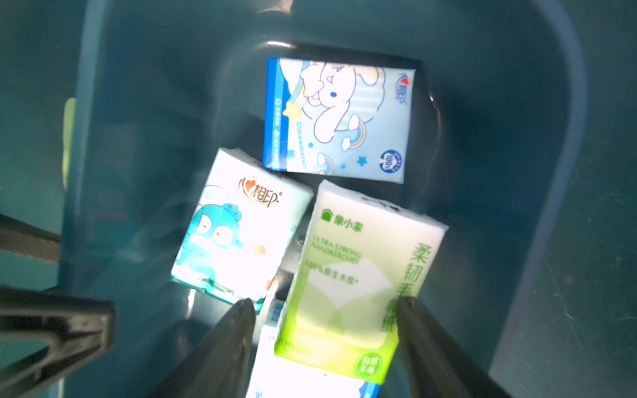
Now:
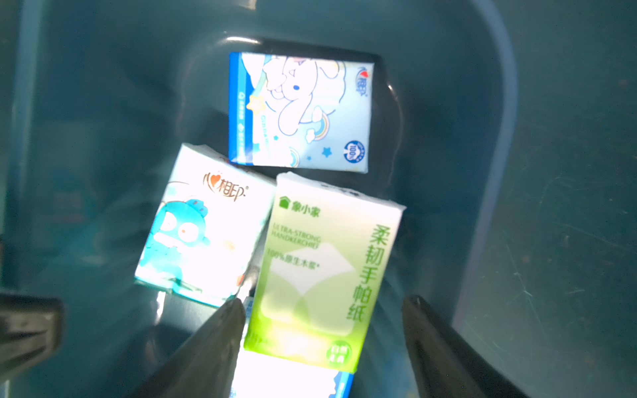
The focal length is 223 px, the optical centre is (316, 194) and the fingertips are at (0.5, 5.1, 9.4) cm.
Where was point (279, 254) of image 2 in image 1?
[318, 267]
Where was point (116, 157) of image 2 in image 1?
[158, 159]
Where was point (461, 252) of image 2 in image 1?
[509, 275]
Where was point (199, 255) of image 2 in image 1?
[232, 258]
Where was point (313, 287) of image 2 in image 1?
[350, 301]
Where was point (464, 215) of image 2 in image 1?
[514, 235]
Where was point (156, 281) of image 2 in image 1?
[191, 280]
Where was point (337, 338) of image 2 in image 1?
[369, 350]
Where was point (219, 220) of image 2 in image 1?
[252, 225]
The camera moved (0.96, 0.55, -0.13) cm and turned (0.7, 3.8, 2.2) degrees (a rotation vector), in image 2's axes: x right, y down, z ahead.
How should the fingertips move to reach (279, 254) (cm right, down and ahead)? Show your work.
Same point in image 1: (318, 267)
Lens distortion: small
Without the rotation = (318, 267) rotated by (-0.7, -3.8, -2.2) degrees = (306, 270)
Disparity in x = 306 - 279 = 27 px
Pixels from centre = 306 - 316 = -10 px
Depth = (focal length * move right - pixels from centre * move ahead) / disparity = (223 * 0.96 - (-10) * (-0.13)) / 27 = (214.08 - 1.3) / 27 = 212.78 / 27 = 7.9 cm
Right of the camera = (x - centre x) * depth / focal length = (279 - 316) * 7.9 / 223 = -1.3 cm
Down from the camera = (y - centre y) * depth / focal length = (254 - 194) * 7.9 / 223 = 2.1 cm
From the fingertips = (right, down, depth) - fingertips = (-1.3, 2.1, 7.9) - (0.5, 5.1, 9.4) = (-1.8, -3.0, -1.5) cm
Is that point where the fingertips would close? no
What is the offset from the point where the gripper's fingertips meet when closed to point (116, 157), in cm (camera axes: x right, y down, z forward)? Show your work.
Same point in image 1: (158, 159)
Lens distortion: small
Without the rotation = (158, 159) rotated by (-0.7, -3.8, -2.2) degrees = (134, 167)
Disparity in x = 134 - 116 = 18 px
Pixels from centre = 134 - 316 = -182 px
Depth = (focal length * move right - pixels from centre * move ahead) / disparity = (223 * 0.96 - (-182) * (-0.13)) / 18 = (214.08 - 23.66) / 18 = 190.42 / 18 = 10.6 cm
Right of the camera ≈ -9.5 cm
Down from the camera ≈ -1.6 cm
From the fingertips = (right, down, depth) - fingertips = (-9.5, -1.6, 10.6) - (0.5, 5.1, 9.4) = (-10.0, -6.7, 1.2) cm
Is that point where the fingertips would close? no
